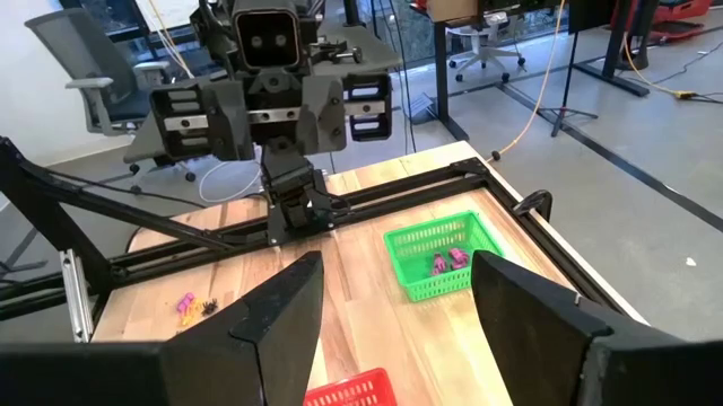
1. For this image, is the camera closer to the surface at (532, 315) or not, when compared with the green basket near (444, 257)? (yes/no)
Yes
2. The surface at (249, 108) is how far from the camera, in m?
0.288 meters from the camera.
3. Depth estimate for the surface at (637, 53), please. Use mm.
It's 2928 millimeters away.
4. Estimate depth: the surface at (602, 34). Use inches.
That's 142.5 inches.
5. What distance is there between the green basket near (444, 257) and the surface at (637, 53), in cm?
~337.1 centimeters
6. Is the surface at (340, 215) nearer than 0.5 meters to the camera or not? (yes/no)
No
